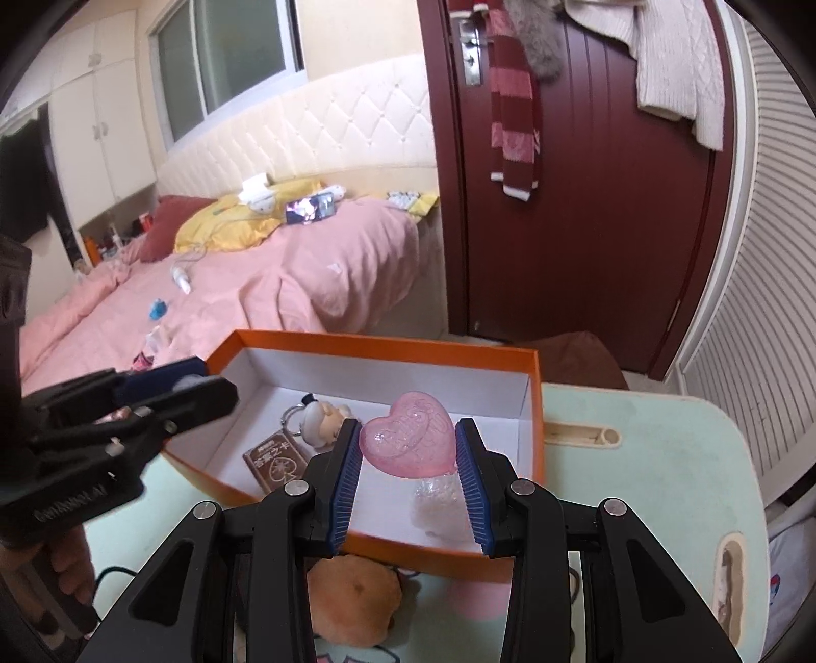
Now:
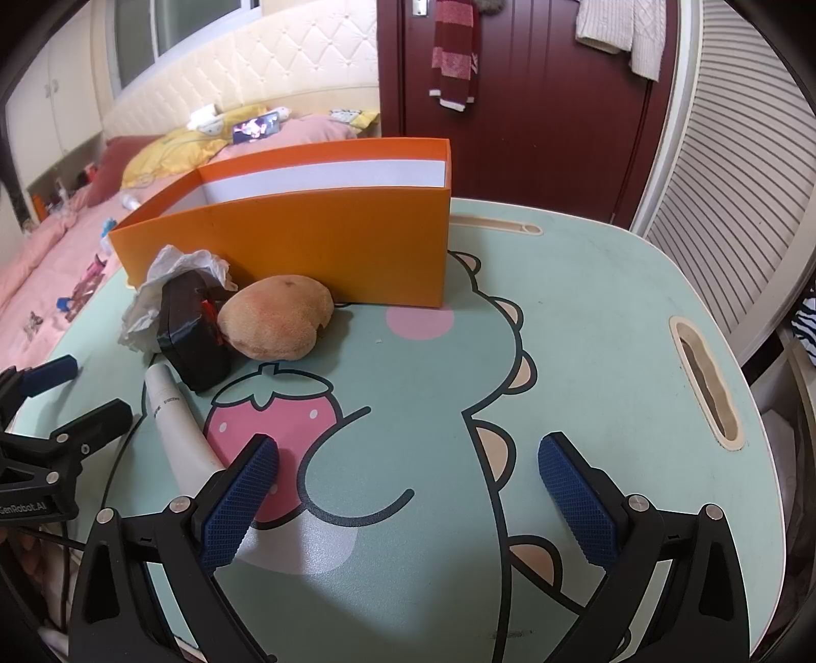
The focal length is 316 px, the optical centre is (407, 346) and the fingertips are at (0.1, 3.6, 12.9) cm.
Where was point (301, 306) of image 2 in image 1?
[372, 618]
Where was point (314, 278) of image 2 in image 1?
[382, 563]
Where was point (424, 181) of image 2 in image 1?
[507, 408]
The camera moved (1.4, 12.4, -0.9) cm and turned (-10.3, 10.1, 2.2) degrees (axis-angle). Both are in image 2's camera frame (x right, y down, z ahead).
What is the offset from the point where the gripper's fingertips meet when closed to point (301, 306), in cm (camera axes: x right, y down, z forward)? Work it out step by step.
Match in image 1: (372, 618)
Lens distortion: too large to triangulate
Depth ≈ 13.0 cm
Right of the camera ≈ -4.6 cm
Down from the camera ≈ -1.7 cm
Offset = (right, down, depth) - fingertips = (-4.6, -1.7, 13.0) - (0.1, 3.6, 12.9) = (-4.7, -5.3, 0.1) cm
Would the fingertips close on that exact spot? no
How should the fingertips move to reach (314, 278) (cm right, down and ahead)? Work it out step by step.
Match in image 1: (382, 563)
Lens distortion: too large to triangulate
Depth ≈ 15.9 cm
Right of the camera ≈ -4.9 cm
Down from the camera ≈ -3.6 cm
Offset = (right, down, depth) - fingertips = (-4.9, -3.6, 15.9) - (0.1, 3.6, 12.9) = (-5.0, -7.2, 3.0) cm
Would the fingertips close on that exact spot? no
